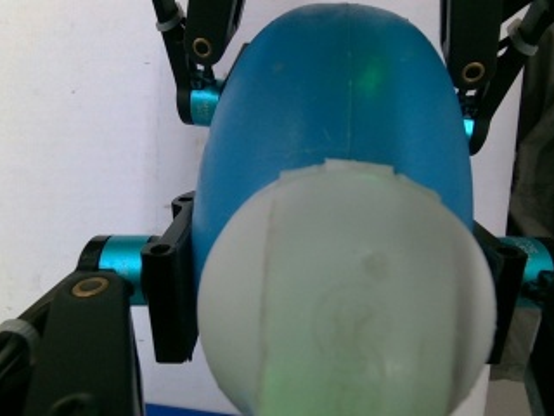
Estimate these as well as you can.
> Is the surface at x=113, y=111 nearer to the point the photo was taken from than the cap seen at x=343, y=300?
no
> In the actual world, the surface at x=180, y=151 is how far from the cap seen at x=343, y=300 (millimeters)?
Roughly 299 millimeters in a straight line.
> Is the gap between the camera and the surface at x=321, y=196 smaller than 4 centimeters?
no
